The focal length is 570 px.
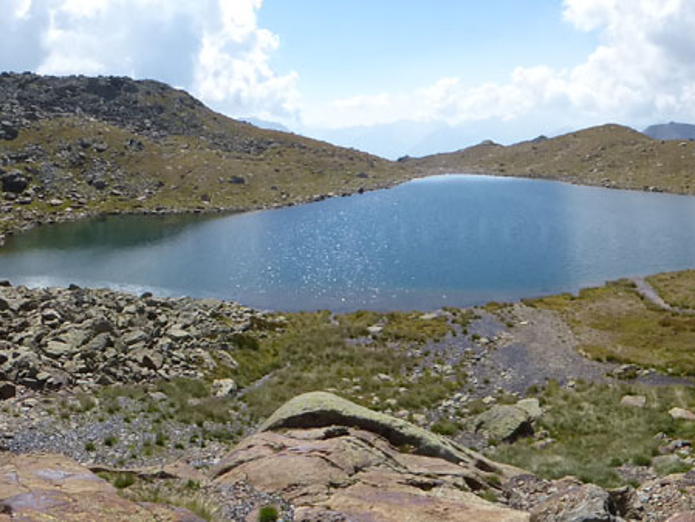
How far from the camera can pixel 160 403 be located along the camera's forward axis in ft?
111

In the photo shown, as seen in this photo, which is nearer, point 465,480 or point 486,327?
point 465,480

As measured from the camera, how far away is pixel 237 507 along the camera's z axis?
708 inches

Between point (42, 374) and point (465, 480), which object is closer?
point (465, 480)

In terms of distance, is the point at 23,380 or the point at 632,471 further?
the point at 23,380

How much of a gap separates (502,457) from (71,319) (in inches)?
1370

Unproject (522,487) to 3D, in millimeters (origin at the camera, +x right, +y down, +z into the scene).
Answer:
(7083, 9121, 22700)

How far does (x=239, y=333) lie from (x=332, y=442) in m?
29.0

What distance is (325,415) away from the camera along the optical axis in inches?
996

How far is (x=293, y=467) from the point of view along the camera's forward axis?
66.3 feet

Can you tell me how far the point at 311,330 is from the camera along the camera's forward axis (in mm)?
55107

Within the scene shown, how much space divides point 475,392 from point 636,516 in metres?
21.8

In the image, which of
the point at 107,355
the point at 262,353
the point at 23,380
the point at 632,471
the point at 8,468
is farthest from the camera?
the point at 262,353

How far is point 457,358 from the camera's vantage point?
47345 mm

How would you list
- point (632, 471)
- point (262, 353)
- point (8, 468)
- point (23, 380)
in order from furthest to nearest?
1. point (262, 353)
2. point (23, 380)
3. point (632, 471)
4. point (8, 468)

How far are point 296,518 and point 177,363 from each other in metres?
26.8

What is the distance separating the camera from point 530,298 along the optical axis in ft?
231

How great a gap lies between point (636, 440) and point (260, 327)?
36065 millimetres

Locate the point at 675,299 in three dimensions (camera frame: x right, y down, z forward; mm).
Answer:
(37929, 4481, 64356)

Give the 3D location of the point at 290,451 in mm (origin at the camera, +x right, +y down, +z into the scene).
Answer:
(-2142, 7229, 21642)

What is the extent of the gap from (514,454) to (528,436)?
149 inches

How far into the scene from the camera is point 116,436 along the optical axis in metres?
28.8

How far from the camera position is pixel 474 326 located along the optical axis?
186ft
